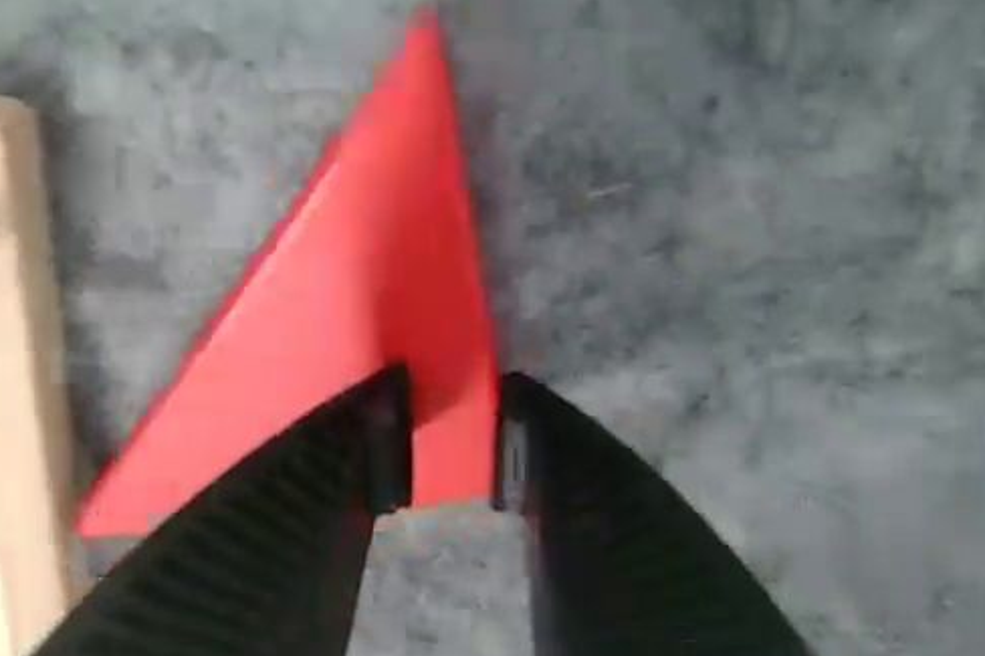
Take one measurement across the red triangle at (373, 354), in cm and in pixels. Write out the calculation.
Physical size ≈ 3.9 cm
Edge pixels: (249, 269), (492, 436)
Apparent size = √((492 − 249)² + (436 − 269)²) = 295 px
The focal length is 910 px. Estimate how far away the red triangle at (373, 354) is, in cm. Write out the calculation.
Depth = focal length × physical size / apparent size = 910 × 3.9 / 295 = 12.0 cm
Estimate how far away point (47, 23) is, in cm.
10.0
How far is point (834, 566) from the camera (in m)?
0.137
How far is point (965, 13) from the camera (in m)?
0.094
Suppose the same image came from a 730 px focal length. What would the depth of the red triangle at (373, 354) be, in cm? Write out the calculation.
Depth = focal length × physical size / apparent size = 730 × 3.9 / 295 = 9.7 cm
